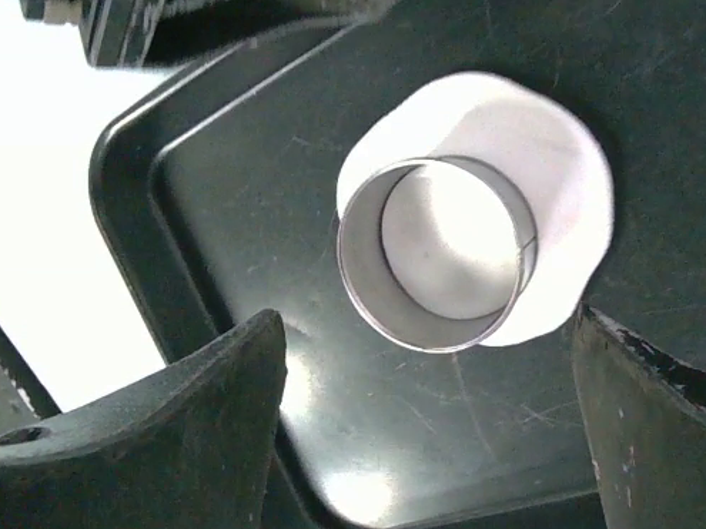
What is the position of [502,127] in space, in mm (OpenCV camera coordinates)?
(55, -50, 220)

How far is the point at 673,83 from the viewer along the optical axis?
0.636 ft

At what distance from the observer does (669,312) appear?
21.1 cm

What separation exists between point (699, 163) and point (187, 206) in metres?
0.225

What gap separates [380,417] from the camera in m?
0.282

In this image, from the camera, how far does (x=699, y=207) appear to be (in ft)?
0.652

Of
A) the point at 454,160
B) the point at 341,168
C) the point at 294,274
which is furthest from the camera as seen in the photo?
the point at 294,274

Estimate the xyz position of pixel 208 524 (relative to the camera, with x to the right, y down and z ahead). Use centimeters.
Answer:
(-2.3, 4.1, 10.2)

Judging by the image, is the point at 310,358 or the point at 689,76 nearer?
the point at 689,76

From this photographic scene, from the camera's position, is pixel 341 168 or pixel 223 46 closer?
pixel 223 46

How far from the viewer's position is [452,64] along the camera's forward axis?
0.751 feet

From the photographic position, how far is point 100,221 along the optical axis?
0.298m

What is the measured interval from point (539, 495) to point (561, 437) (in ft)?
0.099

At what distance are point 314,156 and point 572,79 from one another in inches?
4.39

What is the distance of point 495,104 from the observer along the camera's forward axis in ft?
0.721

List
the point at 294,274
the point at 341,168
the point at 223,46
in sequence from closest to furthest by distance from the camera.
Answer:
the point at 223,46 < the point at 341,168 < the point at 294,274

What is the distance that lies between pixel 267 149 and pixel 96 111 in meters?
0.102

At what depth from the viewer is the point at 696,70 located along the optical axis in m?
0.190

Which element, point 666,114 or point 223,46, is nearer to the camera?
point 223,46

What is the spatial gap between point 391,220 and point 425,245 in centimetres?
1.8

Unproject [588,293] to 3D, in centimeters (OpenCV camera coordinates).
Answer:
(8.9, 1.1, 22.4)

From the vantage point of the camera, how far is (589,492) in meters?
0.242
